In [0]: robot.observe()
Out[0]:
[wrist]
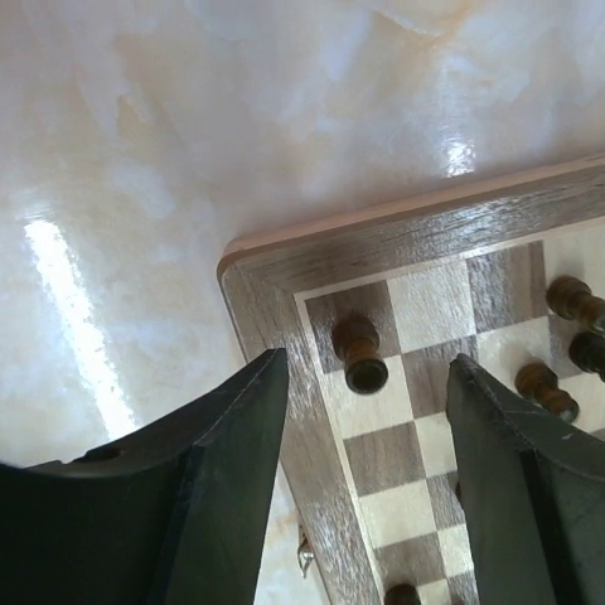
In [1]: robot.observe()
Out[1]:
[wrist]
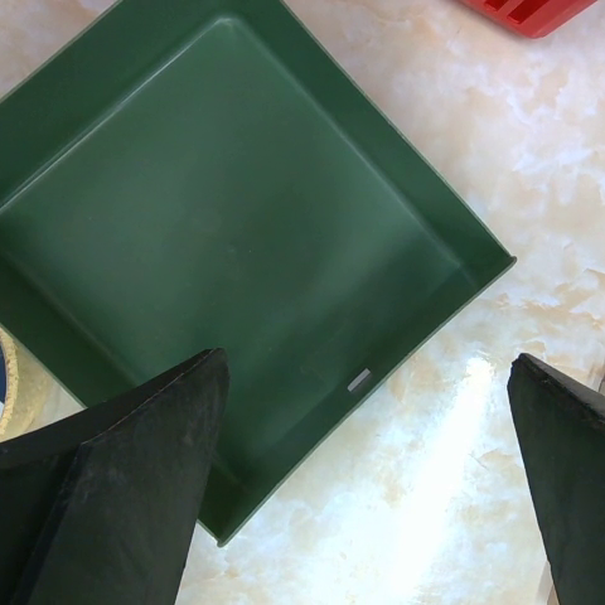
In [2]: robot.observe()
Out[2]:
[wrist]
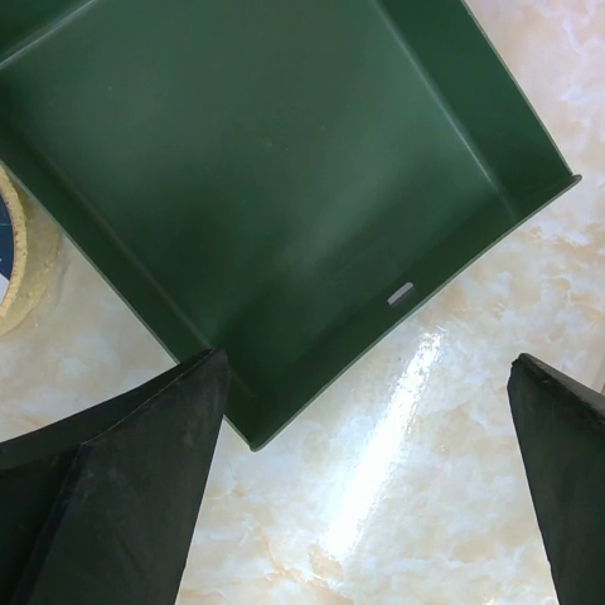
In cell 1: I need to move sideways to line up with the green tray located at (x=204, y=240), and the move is 0.09 m to the left.
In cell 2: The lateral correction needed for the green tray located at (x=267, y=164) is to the left.
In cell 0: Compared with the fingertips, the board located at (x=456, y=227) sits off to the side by 0.03 m to the right.
